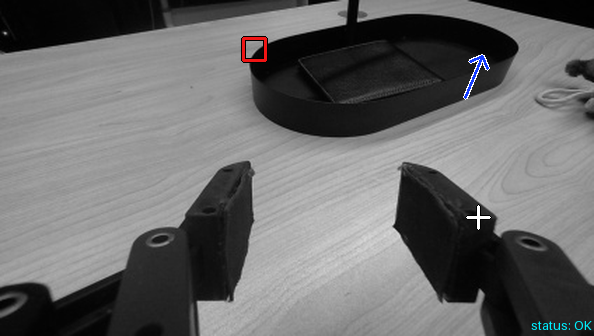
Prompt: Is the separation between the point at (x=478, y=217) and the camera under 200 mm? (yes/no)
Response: Yes.

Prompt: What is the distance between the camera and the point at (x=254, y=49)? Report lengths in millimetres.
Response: 381

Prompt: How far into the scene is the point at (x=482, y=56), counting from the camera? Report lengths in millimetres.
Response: 364

